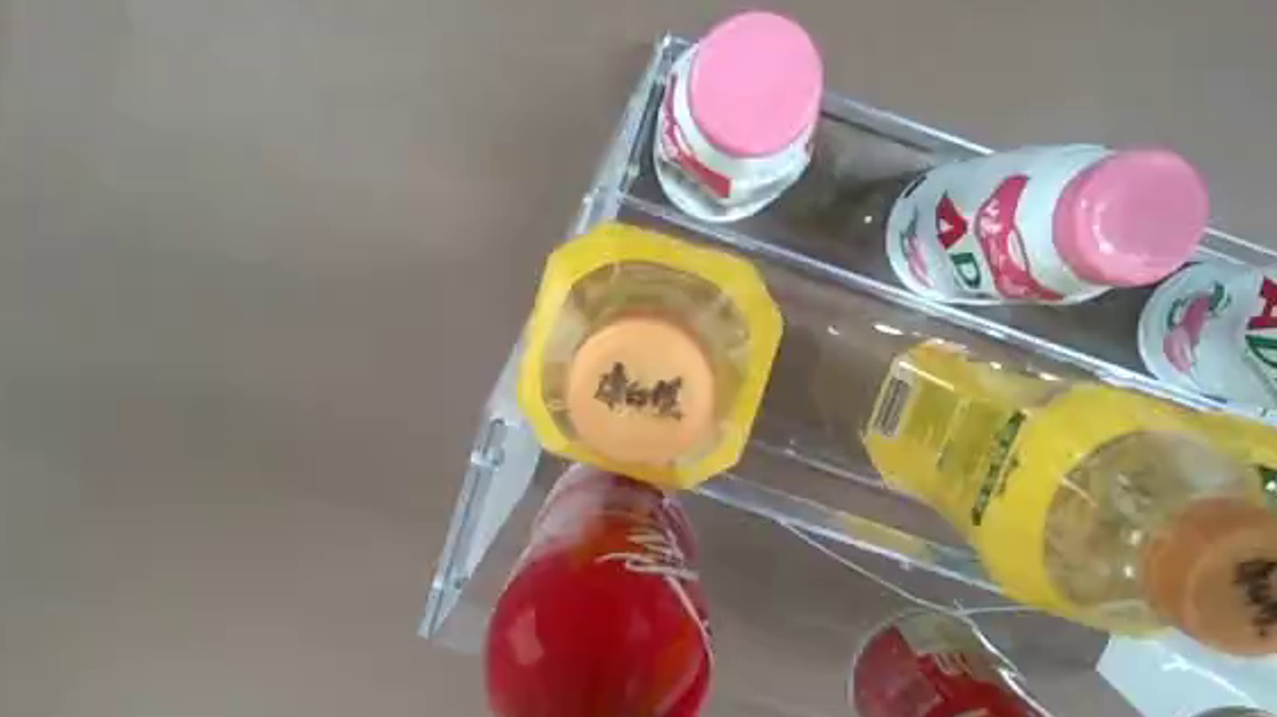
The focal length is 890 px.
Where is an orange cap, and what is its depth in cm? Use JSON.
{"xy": [1234, 574], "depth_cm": 17.5}
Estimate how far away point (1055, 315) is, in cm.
45.2
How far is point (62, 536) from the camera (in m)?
0.517
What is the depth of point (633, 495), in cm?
21.4
